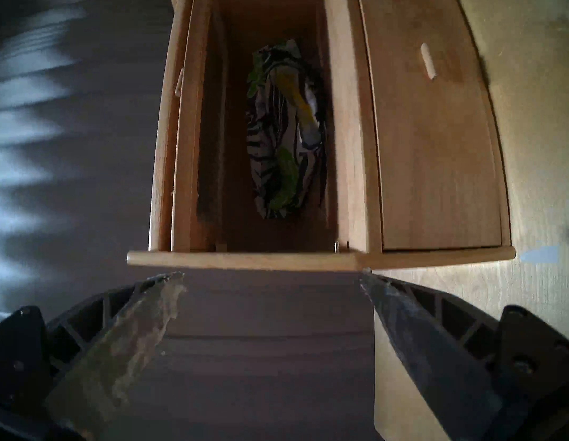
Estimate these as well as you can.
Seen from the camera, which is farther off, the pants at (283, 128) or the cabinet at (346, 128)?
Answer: pants
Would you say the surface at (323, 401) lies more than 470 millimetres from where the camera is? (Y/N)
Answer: Y
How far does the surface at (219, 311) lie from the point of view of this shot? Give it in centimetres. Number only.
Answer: 96
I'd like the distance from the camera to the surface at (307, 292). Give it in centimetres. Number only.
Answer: 99
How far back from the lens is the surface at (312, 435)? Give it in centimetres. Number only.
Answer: 90
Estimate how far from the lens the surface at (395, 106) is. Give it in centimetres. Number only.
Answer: 22
